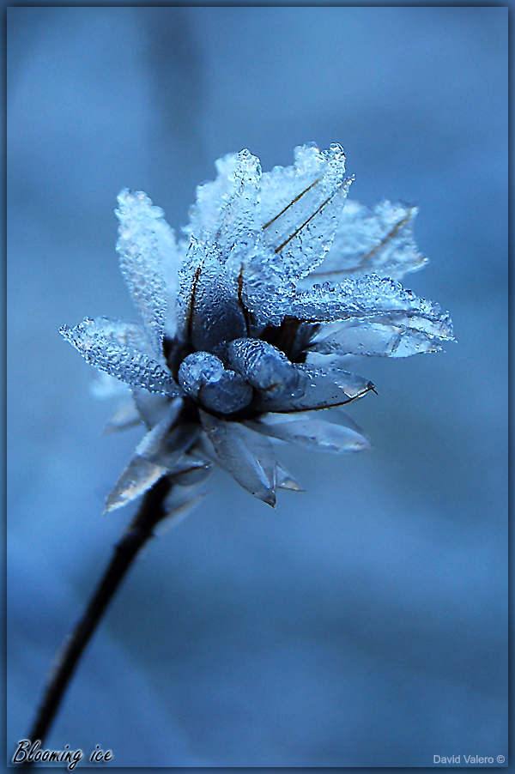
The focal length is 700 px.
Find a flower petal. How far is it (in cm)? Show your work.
Location: (293, 227)
Opposite edges: (257, 320), (334, 145)
Size in the image = sqrt((334 - 257)^2 + (320 - 145)^2) = 191 px
Real size ≈ 1.4 cm
Distance from the camera = focal length * real size / size in the image = 700 * 1.4 / 191 = 5.1 cm
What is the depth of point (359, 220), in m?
0.056
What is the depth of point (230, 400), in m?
0.050
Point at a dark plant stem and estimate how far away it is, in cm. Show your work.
Location: (99, 605)
Opposite edges: (30, 739), (166, 479)
Size in the image = sqrt((166 - 30)^2 + (739 - 479)^2) = 293 px
Real size ≈ 2.4 cm
Distance from the camera = focal length * real size / size in the image = 700 * 2.4 / 293 = 5.7 cm
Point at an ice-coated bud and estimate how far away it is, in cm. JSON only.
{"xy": [265, 367], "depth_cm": 4.7}
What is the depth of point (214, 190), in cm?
5.4
